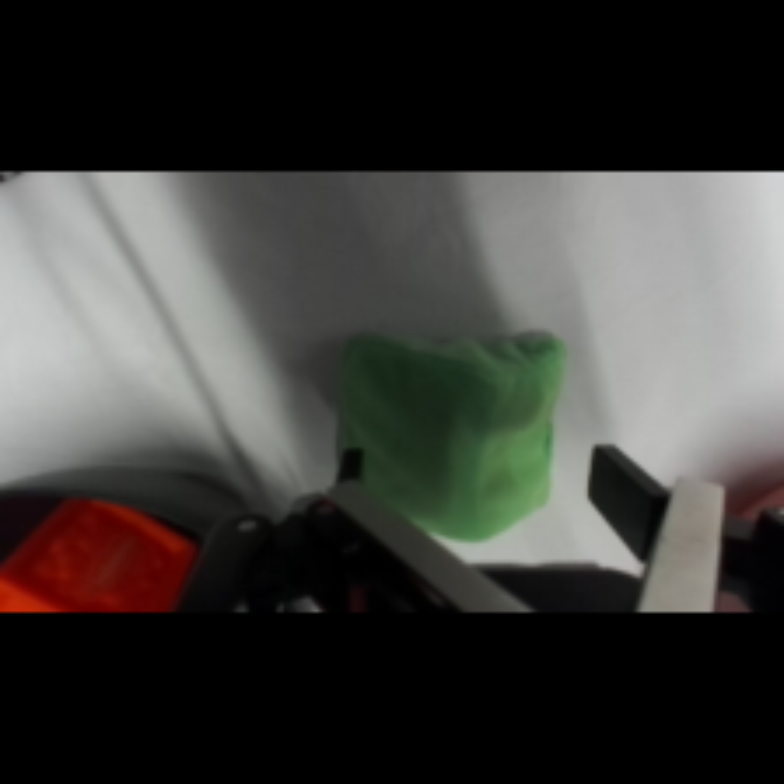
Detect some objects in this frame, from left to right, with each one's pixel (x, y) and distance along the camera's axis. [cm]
orange plastic object: [89, 554]; 15.8 cm
green bean bag: [456, 439]; 15.1 cm

